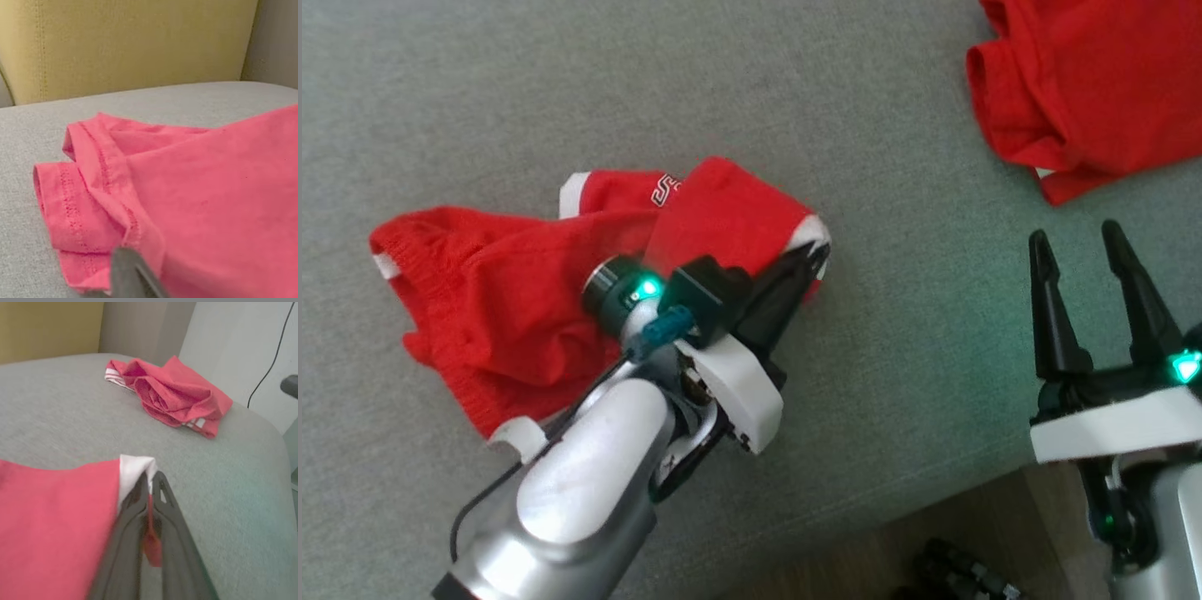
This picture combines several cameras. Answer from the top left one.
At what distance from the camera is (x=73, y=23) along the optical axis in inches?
21.82

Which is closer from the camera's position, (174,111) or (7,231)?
(7,231)

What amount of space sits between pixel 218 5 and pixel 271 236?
0.441 meters

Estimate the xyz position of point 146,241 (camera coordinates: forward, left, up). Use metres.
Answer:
(0.183, 0.001, -0.037)

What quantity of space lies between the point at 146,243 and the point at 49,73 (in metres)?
0.442

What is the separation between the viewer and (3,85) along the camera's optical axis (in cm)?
67.6

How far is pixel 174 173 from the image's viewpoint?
0.255 m

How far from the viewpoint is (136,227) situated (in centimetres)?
18.4

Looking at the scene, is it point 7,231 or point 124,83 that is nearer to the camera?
point 7,231

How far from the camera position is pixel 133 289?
3.59 inches

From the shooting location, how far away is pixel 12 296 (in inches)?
8.34

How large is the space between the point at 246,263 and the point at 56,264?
3.76 inches

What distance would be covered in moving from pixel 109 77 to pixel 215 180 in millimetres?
369

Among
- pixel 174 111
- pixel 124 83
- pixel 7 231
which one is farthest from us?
pixel 124 83

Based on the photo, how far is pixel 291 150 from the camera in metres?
0.291

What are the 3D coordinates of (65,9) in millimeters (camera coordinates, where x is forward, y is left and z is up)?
(544, 99, 164)

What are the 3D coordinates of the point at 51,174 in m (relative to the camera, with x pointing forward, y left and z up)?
(0.238, 0.051, -0.013)

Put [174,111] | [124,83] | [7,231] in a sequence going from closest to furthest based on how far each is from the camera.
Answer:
[7,231] < [174,111] < [124,83]

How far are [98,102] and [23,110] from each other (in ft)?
0.252

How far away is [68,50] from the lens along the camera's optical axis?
569 millimetres

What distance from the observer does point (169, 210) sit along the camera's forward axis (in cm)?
23.6

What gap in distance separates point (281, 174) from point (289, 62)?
0.403 m
